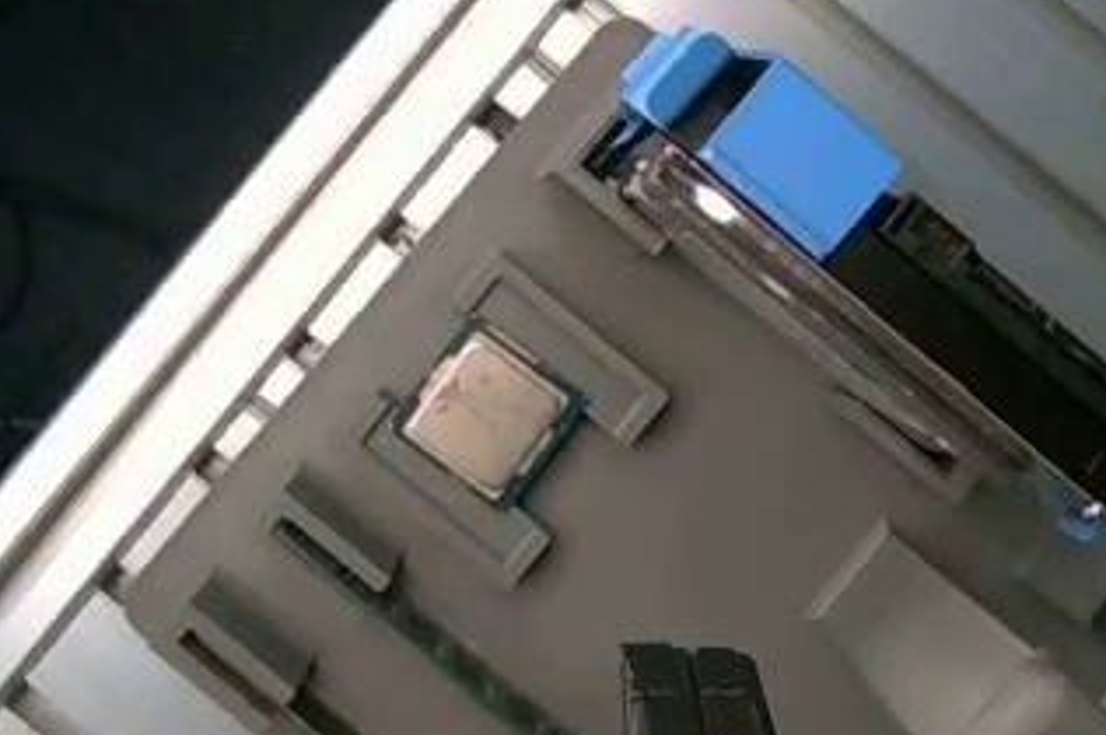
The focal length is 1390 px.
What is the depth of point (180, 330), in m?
0.37
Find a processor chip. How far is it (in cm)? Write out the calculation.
Location: (491, 414)
Endpoints: (431, 372), (543, 456)
Apparent size = sqrt((543 - 431)**2 + (456 - 372)**2) = 140 px
True size ~ 3.5 cm
Depth = focal length * true size / apparent size = 1390 * 3.5 / 140 = 34.8 cm
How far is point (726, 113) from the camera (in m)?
0.22
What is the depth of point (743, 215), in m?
0.22
